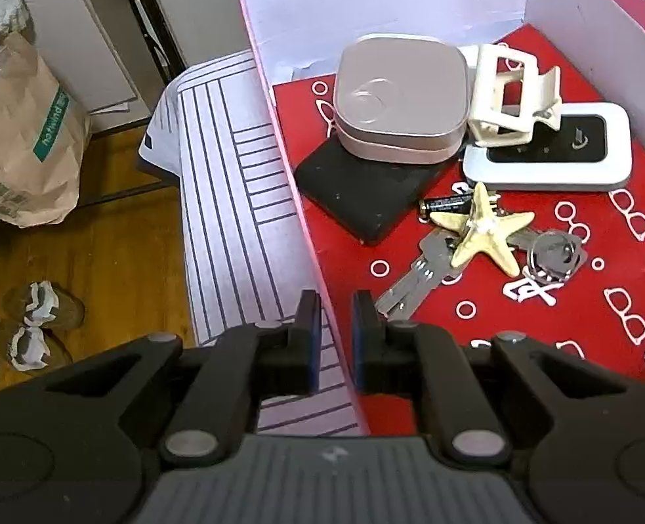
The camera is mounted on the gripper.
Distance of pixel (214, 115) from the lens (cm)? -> 33.0 cm
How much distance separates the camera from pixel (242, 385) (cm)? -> 7.9 cm
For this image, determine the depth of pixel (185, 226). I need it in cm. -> 29.8 cm
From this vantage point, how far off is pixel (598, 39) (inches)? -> 9.6 in
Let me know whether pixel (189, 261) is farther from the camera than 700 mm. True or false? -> false
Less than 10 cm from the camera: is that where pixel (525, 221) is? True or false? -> false
